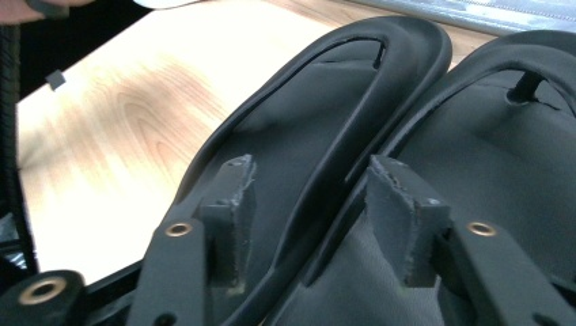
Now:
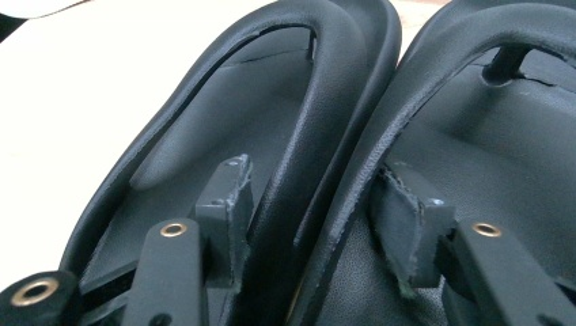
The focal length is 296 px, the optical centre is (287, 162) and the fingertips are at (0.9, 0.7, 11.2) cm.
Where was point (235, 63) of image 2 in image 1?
[322, 61]
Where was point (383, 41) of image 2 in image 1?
[435, 60]
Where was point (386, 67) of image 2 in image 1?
[432, 77]
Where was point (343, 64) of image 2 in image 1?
[399, 68]
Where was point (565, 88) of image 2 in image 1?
[567, 113]
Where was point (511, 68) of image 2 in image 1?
[529, 93]
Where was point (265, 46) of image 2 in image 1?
[348, 52]
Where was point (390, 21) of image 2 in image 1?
[443, 47]
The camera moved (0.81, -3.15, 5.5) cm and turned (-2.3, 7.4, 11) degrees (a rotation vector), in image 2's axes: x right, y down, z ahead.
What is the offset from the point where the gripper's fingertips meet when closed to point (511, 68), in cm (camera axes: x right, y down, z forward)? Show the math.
Same point in image 1: (529, 93)
Lens distortion: small
With the camera's turn undone = (529, 93) rotated by (2.3, -7.4, -11) degrees = (457, 49)
Shift in x = 457 − 511 = -54 px
Pixels from centre = 457 − 287 = 170 px
Depth = (focal length × move right − pixels from centre × move ahead) ÷ shift = (296 × 0.81 − 170 × 5.5) ÷ (-54) = (239.76 − 935) ÷ (-54) = -695.24 ÷ (-54) = 12.9 cm
Right of the camera = (x − centre x) × depth ÷ focal length = (511 − 287) × 12.9 ÷ 296 = 9.8 cm
Down from the camera = (y − centre y) × depth ÷ focal length = (68 − 162) × 12.9 ÷ 296 = -4.1 cm
From the fingertips = (right, down, depth) − fingertips = (9.8, -4.1, 12.9) − (0.9, 0.7, 11.2) = (8.9, -4.8, 1.7) cm
Between the fingers? no
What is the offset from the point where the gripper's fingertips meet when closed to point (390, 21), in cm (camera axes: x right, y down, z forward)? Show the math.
Same point in image 1: (443, 47)
Lens distortion: small
With the camera's turn undone = (443, 47) rotated by (2.3, -7.4, -11) degrees = (375, 16)
Shift in x = 375 − 390 = -15 px
Pixels from centre = 375 − 287 = 88 px
Depth = (focal length × move right − pixels from centre × move ahead) ÷ shift = (296 × 0.81 − 88 × 5.5) ÷ (-15) = (239.76 − 484) ÷ (-15) = -244.24 ÷ (-15) = 16.3 cm
Right of the camera = (x − centre x) × depth ÷ focal length = (390 − 287) × 16.3 ÷ 296 = 5.7 cm
Down from the camera = (y − centre y) × depth ÷ focal length = (21 − 162) × 16.3 ÷ 296 = -7.8 cm
From the fingertips = (right, down, depth) − fingertips = (5.7, -7.8, 16.3) − (0.9, 0.7, 11.2) = (4.8, -8.5, 5.1) cm
Between the fingers? no
